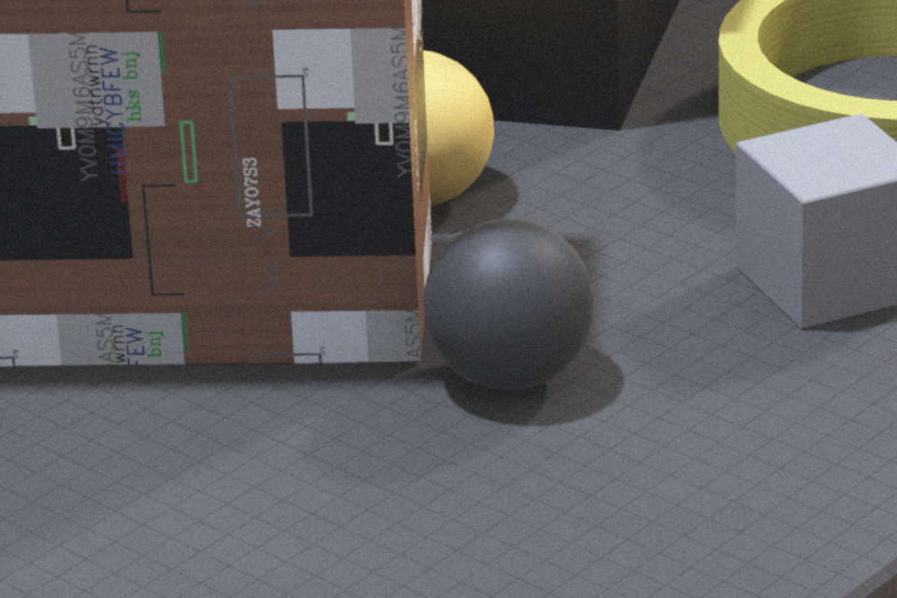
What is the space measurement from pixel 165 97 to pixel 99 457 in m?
0.084

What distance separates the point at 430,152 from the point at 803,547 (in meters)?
0.170

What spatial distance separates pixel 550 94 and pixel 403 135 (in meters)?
0.138

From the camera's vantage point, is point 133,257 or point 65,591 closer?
point 65,591

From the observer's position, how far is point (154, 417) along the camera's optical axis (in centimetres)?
85.8

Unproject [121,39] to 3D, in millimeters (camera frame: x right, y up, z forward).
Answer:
(-74, 59, 836)

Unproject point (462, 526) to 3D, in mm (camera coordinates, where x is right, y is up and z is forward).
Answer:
(3, -50, 813)

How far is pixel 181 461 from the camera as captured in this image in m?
0.841

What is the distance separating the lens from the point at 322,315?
86.9 cm

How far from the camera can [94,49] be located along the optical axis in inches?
32.96

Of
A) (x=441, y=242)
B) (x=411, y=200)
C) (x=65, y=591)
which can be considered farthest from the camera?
(x=441, y=242)

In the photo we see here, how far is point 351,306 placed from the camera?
0.868 metres

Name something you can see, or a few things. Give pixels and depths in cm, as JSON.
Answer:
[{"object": "ball", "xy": [508, 304], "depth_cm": 83.8}]

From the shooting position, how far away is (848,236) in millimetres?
875

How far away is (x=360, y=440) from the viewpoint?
0.846 metres

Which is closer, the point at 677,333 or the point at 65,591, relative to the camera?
the point at 65,591

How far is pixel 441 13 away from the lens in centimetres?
97.3

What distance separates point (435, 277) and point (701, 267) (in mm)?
90
